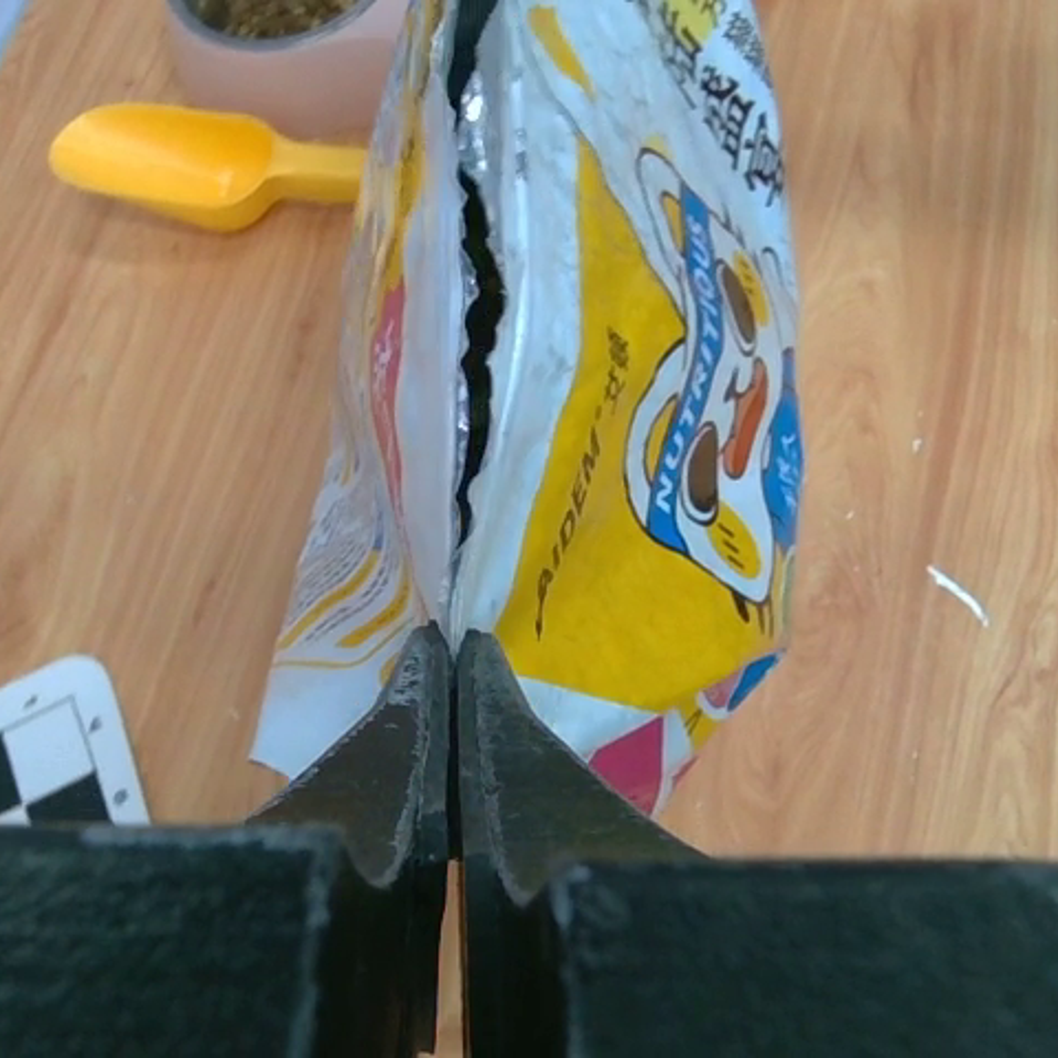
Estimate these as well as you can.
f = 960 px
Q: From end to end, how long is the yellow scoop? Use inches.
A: 5.6 inches
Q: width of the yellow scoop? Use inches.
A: 2.4 inches
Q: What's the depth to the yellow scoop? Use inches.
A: 19.2 inches
